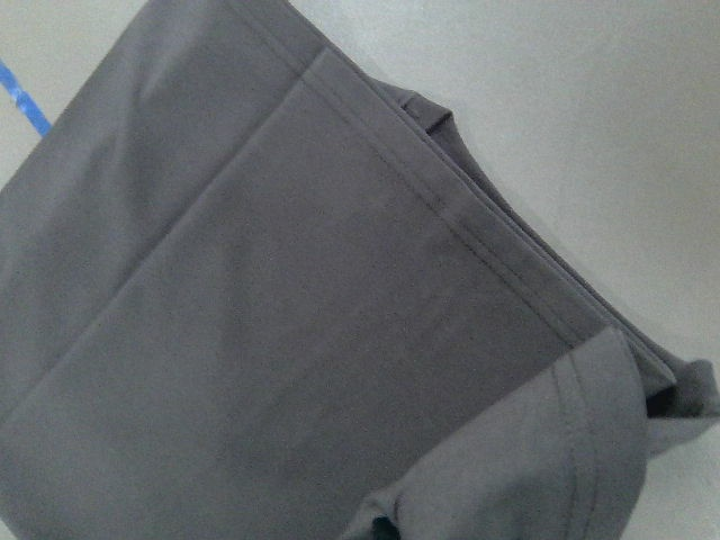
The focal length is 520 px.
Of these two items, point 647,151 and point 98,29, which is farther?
point 98,29

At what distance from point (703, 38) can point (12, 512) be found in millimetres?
460

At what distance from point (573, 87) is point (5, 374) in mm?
363

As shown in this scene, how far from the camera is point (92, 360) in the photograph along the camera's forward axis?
1.008 feet

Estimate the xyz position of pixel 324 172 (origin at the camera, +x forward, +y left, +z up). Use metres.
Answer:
(0.273, 0.019, 0.050)

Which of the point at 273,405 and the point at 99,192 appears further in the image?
the point at 99,192

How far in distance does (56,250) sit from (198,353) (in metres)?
0.111

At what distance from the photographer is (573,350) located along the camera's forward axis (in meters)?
0.245

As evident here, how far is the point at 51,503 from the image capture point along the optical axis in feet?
1.035

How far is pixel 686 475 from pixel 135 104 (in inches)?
13.47

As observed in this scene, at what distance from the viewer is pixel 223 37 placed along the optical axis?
28.5 centimetres

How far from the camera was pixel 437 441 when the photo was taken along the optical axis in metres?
0.260

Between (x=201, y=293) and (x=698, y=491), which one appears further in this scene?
(x=201, y=293)

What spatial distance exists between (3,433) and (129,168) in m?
0.186

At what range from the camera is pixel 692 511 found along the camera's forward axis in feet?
0.774

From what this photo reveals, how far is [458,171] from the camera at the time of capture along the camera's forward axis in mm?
257

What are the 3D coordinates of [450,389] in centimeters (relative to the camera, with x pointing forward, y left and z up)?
(25.8, -4.4, -6.0)

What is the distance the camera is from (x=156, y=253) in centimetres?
29.7

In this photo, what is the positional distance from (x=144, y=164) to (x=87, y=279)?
7.7 centimetres

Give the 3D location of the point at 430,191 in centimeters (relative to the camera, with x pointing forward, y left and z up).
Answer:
(26.0, -3.4, 3.8)

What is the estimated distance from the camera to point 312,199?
0.275 meters
